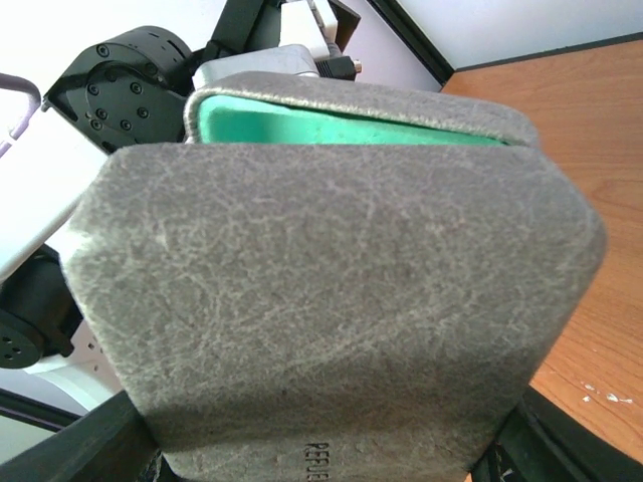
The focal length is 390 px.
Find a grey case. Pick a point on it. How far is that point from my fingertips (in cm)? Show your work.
Where the fingertips would meet: pixel (327, 372), depth ≈ 9.6 cm
Grey case: pixel (306, 311), depth ≈ 5.2 cm
Forward = object depth - fingertip depth = 5.2 - 9.6 = -4.4 cm
Right of the fingertips ≈ -0.3 cm
Down from the fingertips ≈ -2.3 cm
Straight-line distance = sqrt(forward^2 + right^2 + down^2) = sqrt((-4.4)^2 + (-0.3)^2 + (-2.3)^2) = 5.0 cm
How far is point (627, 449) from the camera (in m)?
0.259
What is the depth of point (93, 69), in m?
0.211
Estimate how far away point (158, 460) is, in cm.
7.4
